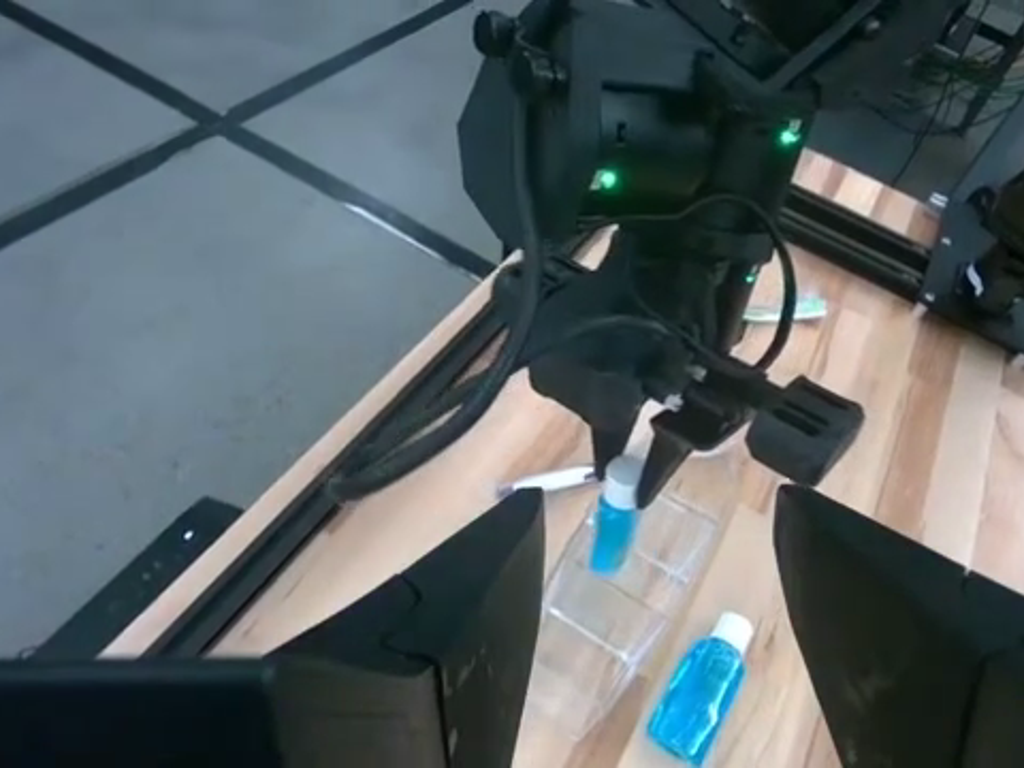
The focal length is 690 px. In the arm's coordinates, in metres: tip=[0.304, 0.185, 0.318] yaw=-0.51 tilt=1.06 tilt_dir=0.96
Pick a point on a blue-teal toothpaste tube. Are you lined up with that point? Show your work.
Blue-teal toothpaste tube: at (613, 530)
Spot straight below the gripper: below the image
Gap right in the image ≈ 0.035 m
Gap up in the image ≈ 0.134 m
Image right, in the arm's axes = (cos(yaw), sin(yaw)) = (cos(-0.51), sin(-0.51)) = (0.873, -0.488)
Image up, in the arm's axes = (-sin(yaw), cos(yaw)) = (0.488, 0.873)
Move = gap right × image right + gap up × image up = 0.035 × (0.873, -0.488) + 0.134 × (0.488, 0.873) = (0.096, 0.100) m
Goal = tip + move = (0.304, 0.185) + (0.096, 0.100) = (0.400, 0.285) m
Length of the move = √(0.096² + 0.100²) = 0.139 m
Lined up (within 0.02 m)? 0.139 ≥ 0.02, so no
